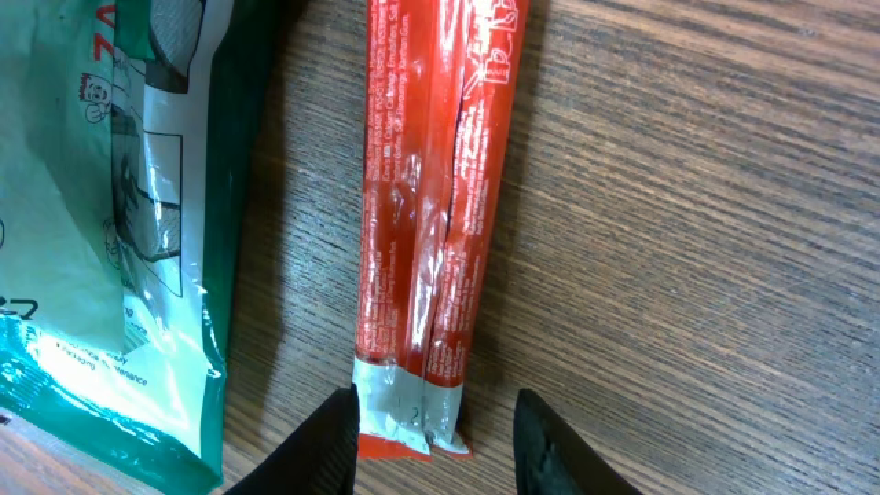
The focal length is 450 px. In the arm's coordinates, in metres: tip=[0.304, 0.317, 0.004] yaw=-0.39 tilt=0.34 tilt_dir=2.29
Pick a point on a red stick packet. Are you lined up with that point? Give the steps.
Red stick packet: at (428, 206)
Where the gripper would land: (435, 409)
Gap right in the picture ≈ -0.003 m
Gap up in the picture ≈ 0.043 m
Picture right, in the arm's axes = (cos(yaw), sin(yaw)) = (cos(-0.39), sin(-0.39)) = (0.925, -0.380)
Picture up, in the arm's axes = (-sin(yaw), cos(yaw)) = (0.380, 0.925)
Move = gap right × picture right + gap up × picture up = -0.003 × (0.925, -0.380) + 0.043 × (0.380, 0.925) = (0.014, 0.041) m
New position = tip + move = (0.304, 0.317) + (0.014, 0.041) = (0.318, 0.358) m
Distance to move = √(0.014² + 0.041²) = 0.043 m
Lined up (within 0.02 m)? 0.043 ≥ 0.02, so no
